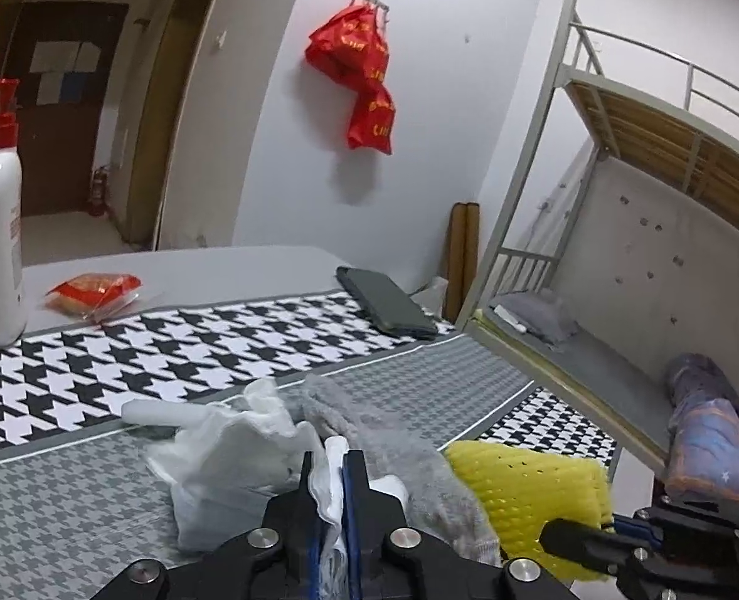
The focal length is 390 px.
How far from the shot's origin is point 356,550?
69 mm

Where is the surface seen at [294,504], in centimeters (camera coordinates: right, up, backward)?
(-1.7, -4.8, -8.2)

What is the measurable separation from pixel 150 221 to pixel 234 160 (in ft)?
4.815

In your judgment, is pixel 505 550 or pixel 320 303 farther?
pixel 320 303

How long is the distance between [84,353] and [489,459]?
274 millimetres

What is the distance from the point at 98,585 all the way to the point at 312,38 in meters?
1.424

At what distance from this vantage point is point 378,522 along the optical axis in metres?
0.078

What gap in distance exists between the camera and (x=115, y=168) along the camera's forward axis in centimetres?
261.7

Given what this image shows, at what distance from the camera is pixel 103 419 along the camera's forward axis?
0.591 ft

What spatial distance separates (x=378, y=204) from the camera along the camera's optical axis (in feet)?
5.851

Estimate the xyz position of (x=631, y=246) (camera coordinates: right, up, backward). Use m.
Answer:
(1.459, 0.361, -1.787)

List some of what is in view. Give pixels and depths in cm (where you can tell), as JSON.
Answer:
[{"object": "red snack packet", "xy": [94, 293], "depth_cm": 26.0}, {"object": "bunk bed", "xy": [655, 148]}, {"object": "houndstooth table cover", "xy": [78, 378], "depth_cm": 20.0}, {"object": "crumpled white cloth", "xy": [229, 459]}, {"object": "grey fuzzy cloth", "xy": [379, 447]}, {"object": "dark phone", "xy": [386, 309], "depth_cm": 43.2}]

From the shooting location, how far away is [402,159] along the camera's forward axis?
1.759 meters

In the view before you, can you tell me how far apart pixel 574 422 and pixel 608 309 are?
1.908 m

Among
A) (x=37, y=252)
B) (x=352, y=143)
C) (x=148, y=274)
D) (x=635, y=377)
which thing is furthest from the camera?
(x=37, y=252)

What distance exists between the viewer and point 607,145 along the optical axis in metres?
1.697

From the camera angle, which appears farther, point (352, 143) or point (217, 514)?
point (352, 143)

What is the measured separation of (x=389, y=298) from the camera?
46.6 centimetres
